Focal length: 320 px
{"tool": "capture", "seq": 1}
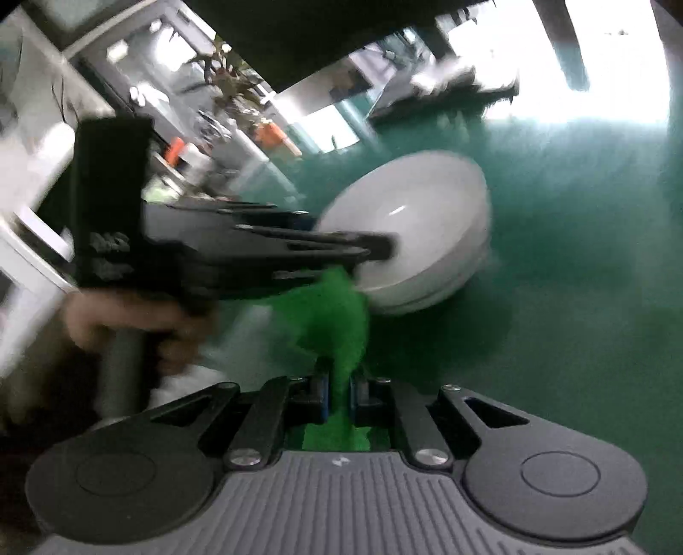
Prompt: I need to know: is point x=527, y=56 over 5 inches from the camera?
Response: Yes

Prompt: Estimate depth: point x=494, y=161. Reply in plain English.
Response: The camera is separated from point x=494, y=161 by 8.9 inches.

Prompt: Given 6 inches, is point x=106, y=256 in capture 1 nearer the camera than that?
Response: Yes

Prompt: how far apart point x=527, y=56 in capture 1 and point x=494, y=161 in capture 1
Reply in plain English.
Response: A string stretched from point x=527, y=56 in capture 1 to point x=494, y=161 in capture 1 would measure 10.5 inches.

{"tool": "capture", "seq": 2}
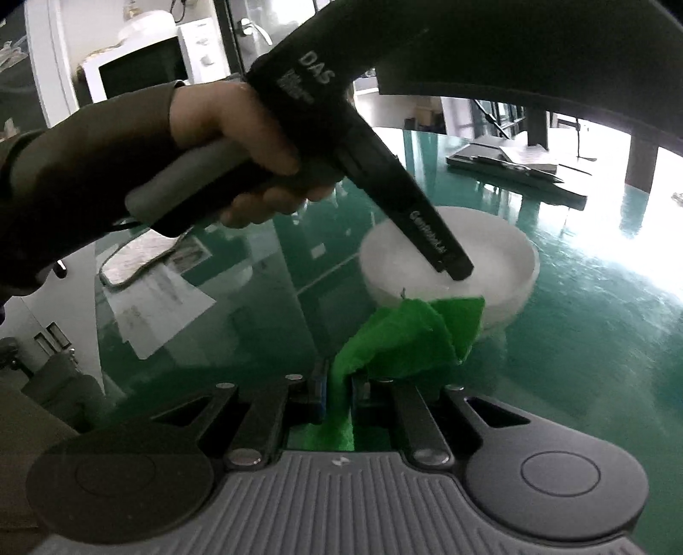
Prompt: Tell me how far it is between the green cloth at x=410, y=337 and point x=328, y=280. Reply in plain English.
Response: The Euclidean distance from the green cloth at x=410, y=337 to point x=328, y=280 measures 5.7 inches.

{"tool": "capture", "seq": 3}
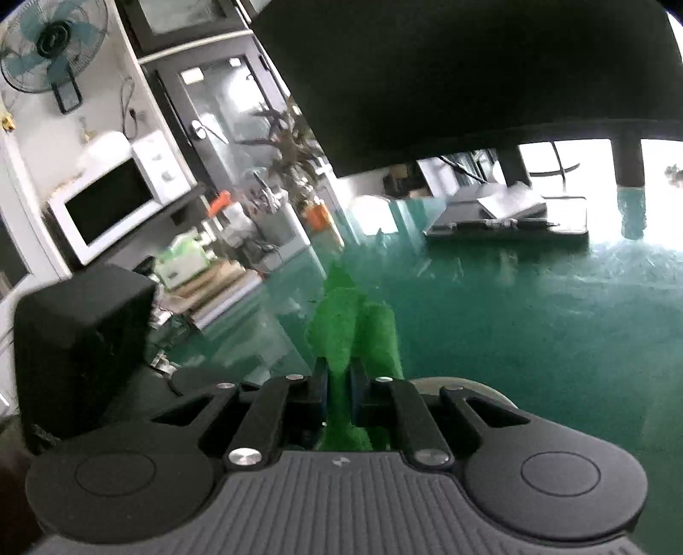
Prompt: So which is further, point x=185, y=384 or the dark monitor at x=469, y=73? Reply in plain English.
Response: Measured from the camera, the farther of point x=185, y=384 and the dark monitor at x=469, y=73 is the dark monitor at x=469, y=73.

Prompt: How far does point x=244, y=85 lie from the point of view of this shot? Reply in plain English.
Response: Point x=244, y=85 lies at roughly 42.6 inches from the camera.

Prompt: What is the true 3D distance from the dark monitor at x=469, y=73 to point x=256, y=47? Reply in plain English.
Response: The actual distance between the dark monitor at x=469, y=73 and point x=256, y=47 is close to 50.0 inches.

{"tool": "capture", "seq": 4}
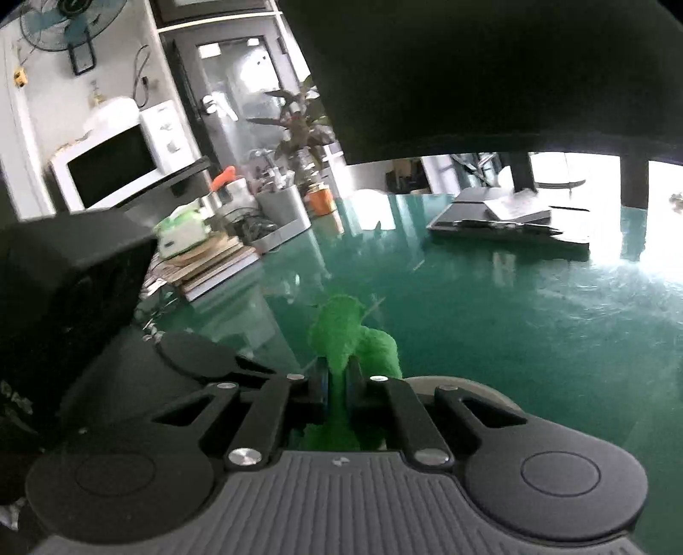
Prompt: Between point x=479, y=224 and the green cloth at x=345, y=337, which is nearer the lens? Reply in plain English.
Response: When the green cloth at x=345, y=337 and point x=479, y=224 are compared by distance to the camera, the closer is the green cloth at x=345, y=337.

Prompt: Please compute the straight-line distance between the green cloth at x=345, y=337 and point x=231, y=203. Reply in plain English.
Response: distance from the green cloth at x=345, y=337 to point x=231, y=203 is roughly 21.0 inches

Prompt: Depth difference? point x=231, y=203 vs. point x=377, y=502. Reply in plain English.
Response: Seen from the camera, point x=231, y=203 lies further off than point x=377, y=502 by about 21.7 inches.

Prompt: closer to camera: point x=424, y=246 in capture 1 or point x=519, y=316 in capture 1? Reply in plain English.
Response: Comparing how far point x=424, y=246 in capture 1 and point x=519, y=316 in capture 1 are from the camera, the nearer is point x=519, y=316 in capture 1.

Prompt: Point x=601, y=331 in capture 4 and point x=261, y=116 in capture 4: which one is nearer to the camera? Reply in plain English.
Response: Of point x=601, y=331 in capture 4 and point x=261, y=116 in capture 4, the shallower in depth is point x=601, y=331 in capture 4.

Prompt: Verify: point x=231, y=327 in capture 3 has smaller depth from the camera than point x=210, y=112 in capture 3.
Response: Yes

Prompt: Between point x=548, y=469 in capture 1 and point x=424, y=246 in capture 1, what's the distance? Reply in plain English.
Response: The vector from point x=548, y=469 in capture 1 to point x=424, y=246 in capture 1 has a length of 6.3 inches.

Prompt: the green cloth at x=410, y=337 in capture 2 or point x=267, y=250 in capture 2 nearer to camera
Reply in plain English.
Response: Measured from the camera, the closer of the green cloth at x=410, y=337 in capture 2 and point x=267, y=250 in capture 2 is the green cloth at x=410, y=337 in capture 2.

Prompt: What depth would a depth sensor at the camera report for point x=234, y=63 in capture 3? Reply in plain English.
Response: The estimated depth of point x=234, y=63 in capture 3 from the camera is 40.6 inches.

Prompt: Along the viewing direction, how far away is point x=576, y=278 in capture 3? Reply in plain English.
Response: Point x=576, y=278 in capture 3 appears at a camera distance of 9.0 inches.

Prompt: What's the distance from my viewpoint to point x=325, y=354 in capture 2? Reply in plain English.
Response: From the look of it, point x=325, y=354 in capture 2 is 8.1 inches from the camera.

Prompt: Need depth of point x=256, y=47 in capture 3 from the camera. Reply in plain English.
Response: The camera is separated from point x=256, y=47 in capture 3 by 41.9 inches.

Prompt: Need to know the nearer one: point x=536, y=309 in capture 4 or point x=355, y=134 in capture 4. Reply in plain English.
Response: Of point x=536, y=309 in capture 4 and point x=355, y=134 in capture 4, nearest the camera position is point x=536, y=309 in capture 4.

